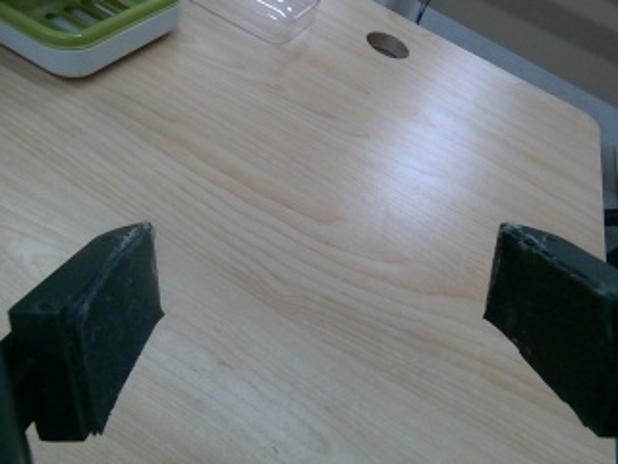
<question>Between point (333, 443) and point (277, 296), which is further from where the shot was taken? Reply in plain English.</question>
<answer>Probably point (277, 296).</answer>
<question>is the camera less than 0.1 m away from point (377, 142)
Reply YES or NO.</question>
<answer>NO</answer>
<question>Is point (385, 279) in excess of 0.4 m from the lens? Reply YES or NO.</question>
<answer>NO</answer>
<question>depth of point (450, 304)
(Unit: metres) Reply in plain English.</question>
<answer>Somewhere near 0.268 m.</answer>
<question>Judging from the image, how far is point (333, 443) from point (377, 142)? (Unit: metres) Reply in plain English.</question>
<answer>0.236 m or so.</answer>
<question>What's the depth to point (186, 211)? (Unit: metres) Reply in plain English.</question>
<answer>Looks like 0.257 m.</answer>
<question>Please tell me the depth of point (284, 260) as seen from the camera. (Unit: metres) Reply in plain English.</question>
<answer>Point (284, 260) sits about 0.255 m away.</answer>
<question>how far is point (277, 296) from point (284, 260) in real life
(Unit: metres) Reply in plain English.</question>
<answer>~0.026 m</answer>
